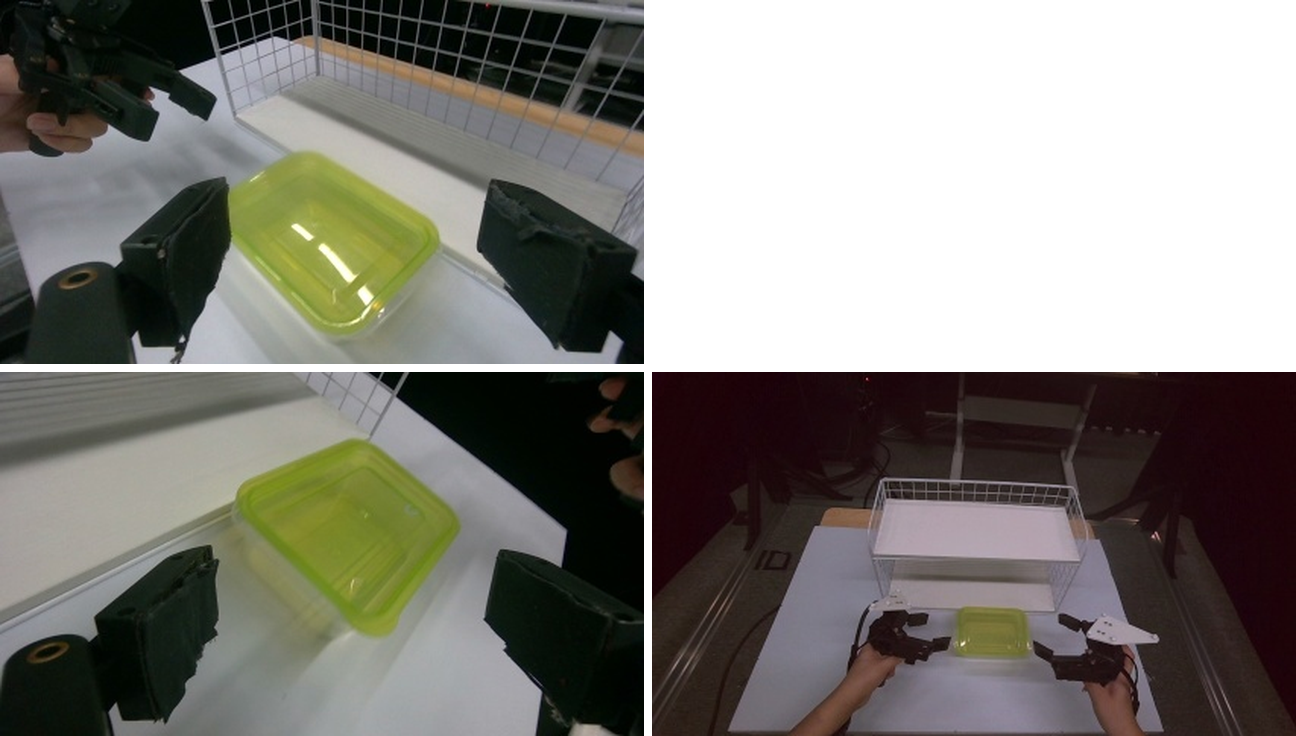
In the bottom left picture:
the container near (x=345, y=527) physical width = 0.110m
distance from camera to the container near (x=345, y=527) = 0.268m
